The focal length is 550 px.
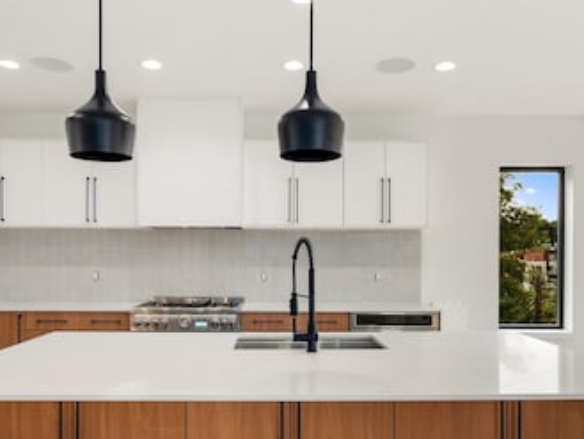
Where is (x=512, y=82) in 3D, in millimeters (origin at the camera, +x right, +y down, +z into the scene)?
(1509, -925, 3948)

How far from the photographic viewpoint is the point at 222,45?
329 centimetres

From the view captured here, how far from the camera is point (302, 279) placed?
4.72 m

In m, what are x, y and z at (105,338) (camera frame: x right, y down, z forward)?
(-0.91, 0.58, 2.62)

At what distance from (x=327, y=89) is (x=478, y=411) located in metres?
2.66

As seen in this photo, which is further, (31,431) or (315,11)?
(315,11)

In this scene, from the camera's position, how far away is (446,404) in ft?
6.79

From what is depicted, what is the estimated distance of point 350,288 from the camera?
15.7 feet

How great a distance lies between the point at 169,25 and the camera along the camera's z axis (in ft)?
9.88

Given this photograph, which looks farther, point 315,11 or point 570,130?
point 570,130

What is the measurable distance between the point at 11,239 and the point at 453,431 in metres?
4.15

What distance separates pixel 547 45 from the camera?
10.8 feet

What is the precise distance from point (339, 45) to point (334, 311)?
1.92 metres

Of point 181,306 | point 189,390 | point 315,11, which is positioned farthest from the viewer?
point 181,306

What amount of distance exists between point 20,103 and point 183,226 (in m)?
1.67

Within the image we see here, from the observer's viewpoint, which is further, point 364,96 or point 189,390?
point 364,96

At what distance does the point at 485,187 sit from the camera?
482 centimetres

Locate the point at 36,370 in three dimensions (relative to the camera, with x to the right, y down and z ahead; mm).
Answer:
(-884, 522, 1845)

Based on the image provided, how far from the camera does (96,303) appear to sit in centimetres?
465

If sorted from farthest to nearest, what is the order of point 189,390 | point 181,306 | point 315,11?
point 181,306, point 315,11, point 189,390

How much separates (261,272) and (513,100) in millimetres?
2424

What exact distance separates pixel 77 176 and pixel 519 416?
12.2 feet

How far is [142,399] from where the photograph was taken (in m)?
1.54
